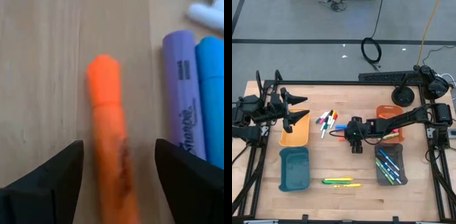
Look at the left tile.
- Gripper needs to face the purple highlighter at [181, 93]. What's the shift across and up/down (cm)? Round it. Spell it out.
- Three centimetres to the right, then three centimetres up
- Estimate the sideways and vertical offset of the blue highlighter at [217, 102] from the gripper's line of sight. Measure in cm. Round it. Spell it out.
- Five centimetres to the right, then two centimetres up
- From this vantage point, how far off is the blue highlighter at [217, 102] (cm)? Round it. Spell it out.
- Eleven centimetres
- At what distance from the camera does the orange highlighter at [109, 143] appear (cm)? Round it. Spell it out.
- Ten centimetres
